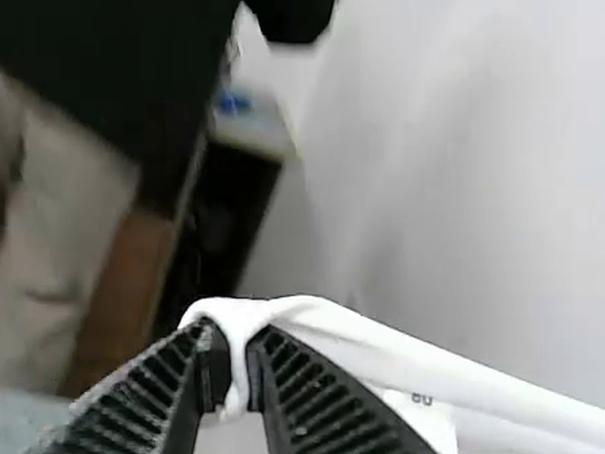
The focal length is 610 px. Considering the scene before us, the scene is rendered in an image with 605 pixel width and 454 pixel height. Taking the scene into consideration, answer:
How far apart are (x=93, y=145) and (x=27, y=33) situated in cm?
15.4

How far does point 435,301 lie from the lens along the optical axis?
1078 mm

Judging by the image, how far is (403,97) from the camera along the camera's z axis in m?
1.211

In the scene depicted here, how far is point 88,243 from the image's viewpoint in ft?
2.741

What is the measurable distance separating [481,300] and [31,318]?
26.65 inches

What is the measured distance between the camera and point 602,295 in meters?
0.804

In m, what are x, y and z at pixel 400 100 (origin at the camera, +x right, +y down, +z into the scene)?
(0.191, -0.247, 1.219)

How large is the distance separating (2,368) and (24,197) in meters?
0.280

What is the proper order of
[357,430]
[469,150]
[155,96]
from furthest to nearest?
[469,150]
[155,96]
[357,430]

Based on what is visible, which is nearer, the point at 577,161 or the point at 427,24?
the point at 577,161

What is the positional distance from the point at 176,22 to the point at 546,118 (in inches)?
21.38

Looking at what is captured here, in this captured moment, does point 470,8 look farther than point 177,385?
Yes

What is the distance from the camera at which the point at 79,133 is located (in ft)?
2.421

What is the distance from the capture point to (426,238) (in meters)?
1.116

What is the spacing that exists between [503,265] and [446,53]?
1.317ft

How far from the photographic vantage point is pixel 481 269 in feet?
3.249

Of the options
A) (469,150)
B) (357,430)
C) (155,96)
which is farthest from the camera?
(469,150)

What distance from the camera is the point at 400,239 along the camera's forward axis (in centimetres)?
118.0

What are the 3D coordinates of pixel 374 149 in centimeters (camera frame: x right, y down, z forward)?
(14.8, -16.0, 128.0)

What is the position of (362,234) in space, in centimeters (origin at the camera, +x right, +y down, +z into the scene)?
(12.4, 1.5, 128.7)

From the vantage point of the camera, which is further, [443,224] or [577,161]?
[443,224]

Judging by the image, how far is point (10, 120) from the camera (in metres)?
0.720
